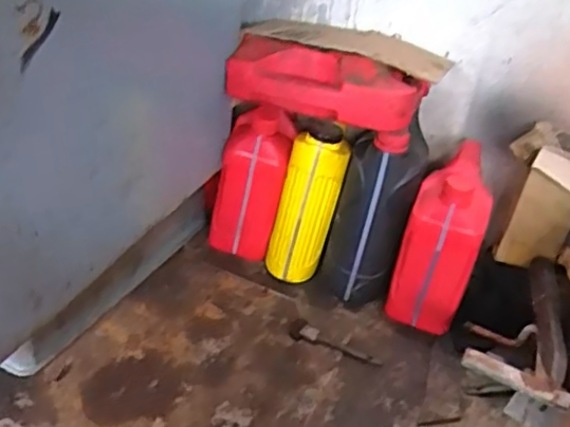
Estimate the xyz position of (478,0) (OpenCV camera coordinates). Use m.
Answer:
(0.291, -0.321, 0.986)

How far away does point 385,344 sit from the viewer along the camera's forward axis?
3.465ft

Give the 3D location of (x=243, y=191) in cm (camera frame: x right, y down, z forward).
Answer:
(-7.0, -3.7, 109.9)

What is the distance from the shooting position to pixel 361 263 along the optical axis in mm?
1075

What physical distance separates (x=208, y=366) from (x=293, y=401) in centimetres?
13.4

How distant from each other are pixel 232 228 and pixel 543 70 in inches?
22.11

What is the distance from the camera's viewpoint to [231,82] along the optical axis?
1.000 meters

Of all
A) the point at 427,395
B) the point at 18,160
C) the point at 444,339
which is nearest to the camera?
the point at 18,160

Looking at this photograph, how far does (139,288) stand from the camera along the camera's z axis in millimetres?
1080

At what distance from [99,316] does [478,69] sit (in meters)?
0.709

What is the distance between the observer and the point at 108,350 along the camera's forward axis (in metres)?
0.963

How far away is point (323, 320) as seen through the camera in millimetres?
1076

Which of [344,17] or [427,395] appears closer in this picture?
[427,395]

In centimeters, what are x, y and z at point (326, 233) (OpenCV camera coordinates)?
(6.9, 3.3, 108.4)

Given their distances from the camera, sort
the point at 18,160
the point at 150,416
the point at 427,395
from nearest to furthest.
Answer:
the point at 18,160
the point at 150,416
the point at 427,395

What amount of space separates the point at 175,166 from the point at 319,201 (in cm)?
24.1

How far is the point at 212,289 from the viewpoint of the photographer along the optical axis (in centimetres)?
109.9

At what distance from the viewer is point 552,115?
1030mm

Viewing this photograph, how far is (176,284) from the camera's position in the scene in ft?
3.629

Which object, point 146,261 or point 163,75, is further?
point 146,261

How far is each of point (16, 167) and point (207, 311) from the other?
0.504 meters

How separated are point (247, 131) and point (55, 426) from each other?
1.715 feet

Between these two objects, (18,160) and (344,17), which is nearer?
(18,160)
